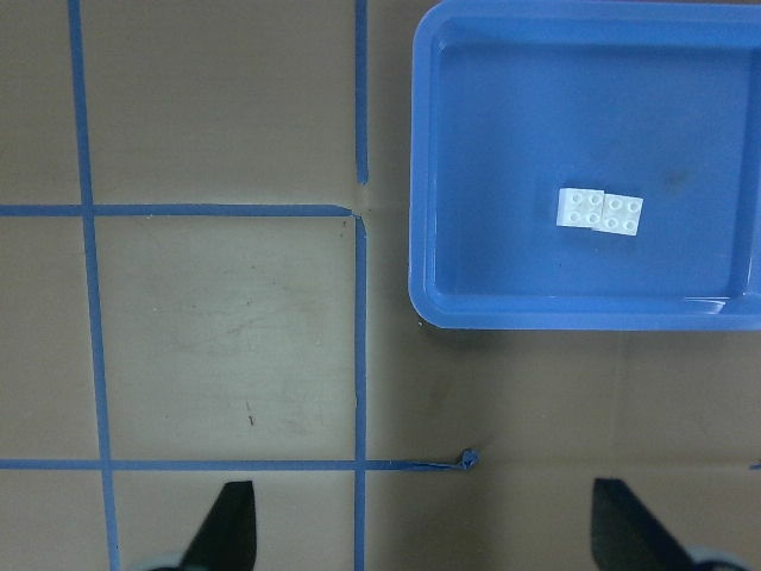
depth reading for the block at pixel (579,205): 46.8 centimetres
the block at pixel (579,205) breadth: 3.7 centimetres
estimated 3D distance, the blue tray at pixel (620,98) to the block at pixel (579,205): 10.1 centimetres
